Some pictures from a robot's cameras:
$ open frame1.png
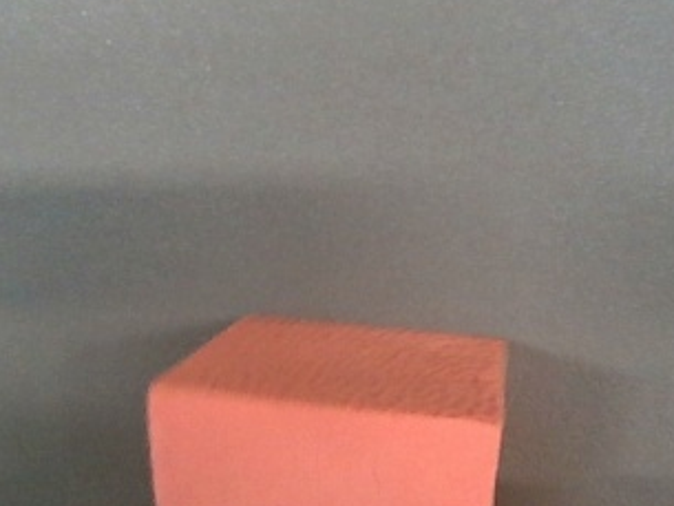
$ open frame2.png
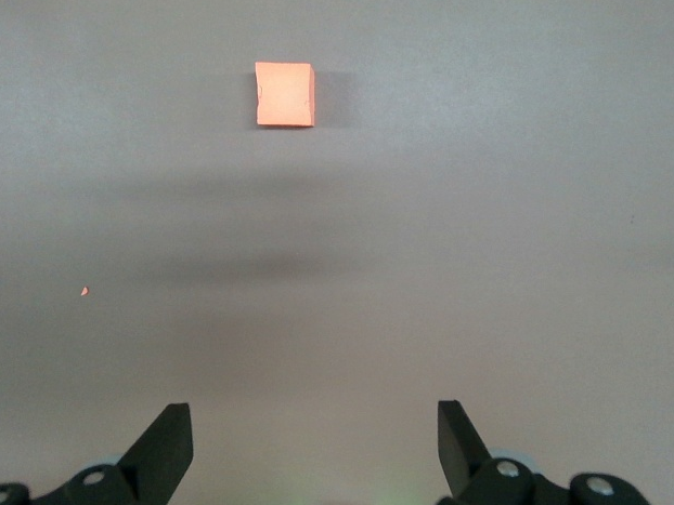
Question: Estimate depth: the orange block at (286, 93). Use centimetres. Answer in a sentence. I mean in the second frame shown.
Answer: The estimated depth of the orange block at (286, 93) from the camera is 45.6 centimeters.

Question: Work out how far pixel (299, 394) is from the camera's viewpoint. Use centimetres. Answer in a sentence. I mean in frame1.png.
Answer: Pixel (299, 394) has a depth from the camera of 14.4 centimeters.

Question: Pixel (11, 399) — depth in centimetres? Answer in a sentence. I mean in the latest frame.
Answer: Judging by eye, pixel (11, 399) is 62.6 centimeters from the camera.

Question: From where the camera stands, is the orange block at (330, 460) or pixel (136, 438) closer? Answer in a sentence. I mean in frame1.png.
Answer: Weighing the orange block at (330, 460) against pixel (136, 438) for camera distance, the nearer is the orange block at (330, 460).

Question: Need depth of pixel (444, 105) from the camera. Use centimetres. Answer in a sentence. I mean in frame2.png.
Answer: In camera coordinates, pixel (444, 105) has a depth of 49.8 centimeters.

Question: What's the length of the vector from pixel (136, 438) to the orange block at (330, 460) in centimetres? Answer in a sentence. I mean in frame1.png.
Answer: In the real scene, pixel (136, 438) and the orange block at (330, 460) are separated by 7.6 centimeters, point to point.

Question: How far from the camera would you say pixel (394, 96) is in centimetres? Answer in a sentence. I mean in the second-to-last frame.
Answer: From where the picture was taken, pixel (394, 96) is about 18.1 centimeters away.

